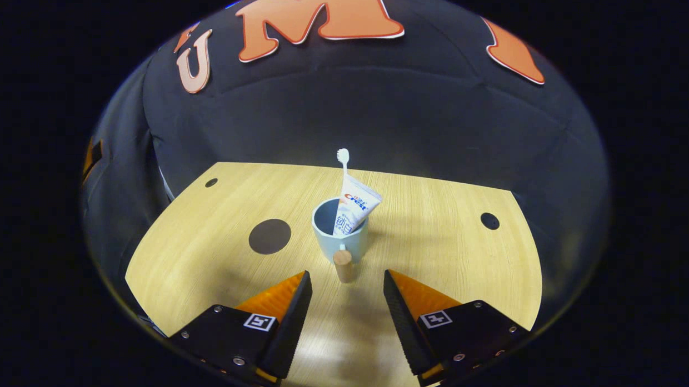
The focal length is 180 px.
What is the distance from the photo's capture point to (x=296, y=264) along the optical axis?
274 mm

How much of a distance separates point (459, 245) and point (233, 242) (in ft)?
1.486

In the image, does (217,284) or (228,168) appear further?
(228,168)

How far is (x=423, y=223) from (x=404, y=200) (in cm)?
7.7

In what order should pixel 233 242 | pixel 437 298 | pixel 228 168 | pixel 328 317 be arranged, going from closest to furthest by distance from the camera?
pixel 437 298, pixel 328 317, pixel 233 242, pixel 228 168

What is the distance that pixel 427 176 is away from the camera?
41.5 cm

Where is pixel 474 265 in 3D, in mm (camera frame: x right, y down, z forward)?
(227, 140, 225)

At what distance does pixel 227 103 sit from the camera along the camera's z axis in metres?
0.390

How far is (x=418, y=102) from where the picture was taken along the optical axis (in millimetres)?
284

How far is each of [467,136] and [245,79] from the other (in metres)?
0.554

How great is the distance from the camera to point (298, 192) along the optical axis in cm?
43.1

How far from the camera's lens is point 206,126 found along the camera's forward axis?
486mm

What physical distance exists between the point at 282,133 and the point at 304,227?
0.296 meters

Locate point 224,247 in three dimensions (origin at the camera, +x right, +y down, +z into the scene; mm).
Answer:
(-257, 130, 304)

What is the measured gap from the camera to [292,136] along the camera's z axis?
444 mm

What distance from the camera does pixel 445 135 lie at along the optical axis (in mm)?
318

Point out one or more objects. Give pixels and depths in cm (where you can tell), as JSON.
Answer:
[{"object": "toothbrush", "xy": [343, 160]}, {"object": "dark round coaster", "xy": [269, 236], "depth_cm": 32.8}, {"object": "pale blue cup", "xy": [328, 244], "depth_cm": 22.7}, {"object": "wooden desk", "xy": [441, 249], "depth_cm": 26.6}, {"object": "toothpaste", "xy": [353, 211], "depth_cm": 19.2}]
